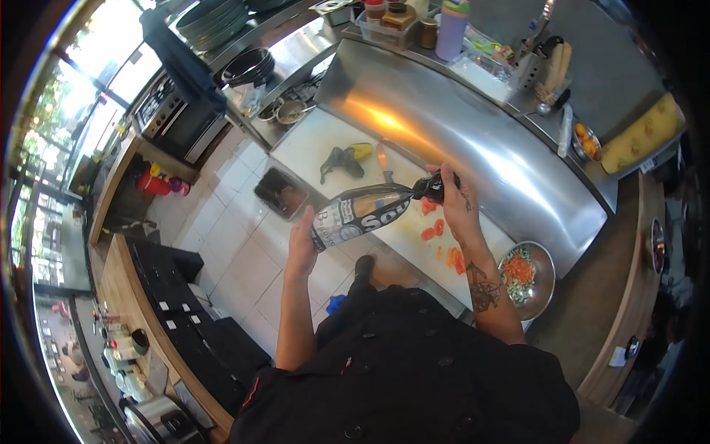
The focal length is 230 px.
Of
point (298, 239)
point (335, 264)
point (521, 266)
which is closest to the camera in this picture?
point (298, 239)

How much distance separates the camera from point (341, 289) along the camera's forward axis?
59.57 inches

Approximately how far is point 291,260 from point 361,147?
0.49 metres

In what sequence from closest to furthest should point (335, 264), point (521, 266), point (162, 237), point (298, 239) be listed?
point (298, 239) < point (521, 266) < point (335, 264) < point (162, 237)

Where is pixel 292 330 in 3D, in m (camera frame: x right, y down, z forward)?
(-0.123, 0.214, 0.418)

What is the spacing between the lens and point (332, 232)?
0.45 metres

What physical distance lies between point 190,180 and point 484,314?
8.046 ft

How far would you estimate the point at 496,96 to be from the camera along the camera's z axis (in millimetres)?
483

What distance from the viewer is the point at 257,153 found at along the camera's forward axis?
182.6 cm

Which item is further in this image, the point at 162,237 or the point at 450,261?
the point at 162,237

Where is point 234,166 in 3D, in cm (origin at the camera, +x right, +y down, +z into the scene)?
(-108.9, -53.7, 185.4)

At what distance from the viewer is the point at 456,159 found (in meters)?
1.20

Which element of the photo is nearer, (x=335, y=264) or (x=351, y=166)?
(x=351, y=166)

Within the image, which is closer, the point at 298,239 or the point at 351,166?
the point at 298,239

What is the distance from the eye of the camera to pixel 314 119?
2.779ft

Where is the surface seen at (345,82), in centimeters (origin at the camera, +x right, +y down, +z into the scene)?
(-3.2, -56.8, 78.4)

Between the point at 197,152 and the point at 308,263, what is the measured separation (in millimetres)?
2052

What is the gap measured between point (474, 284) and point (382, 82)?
0.79 m

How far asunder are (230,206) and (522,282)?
6.654 ft

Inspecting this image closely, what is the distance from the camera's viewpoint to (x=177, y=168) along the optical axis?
1587 mm

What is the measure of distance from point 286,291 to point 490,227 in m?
0.65

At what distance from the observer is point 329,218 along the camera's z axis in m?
0.44

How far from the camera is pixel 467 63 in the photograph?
48.2cm
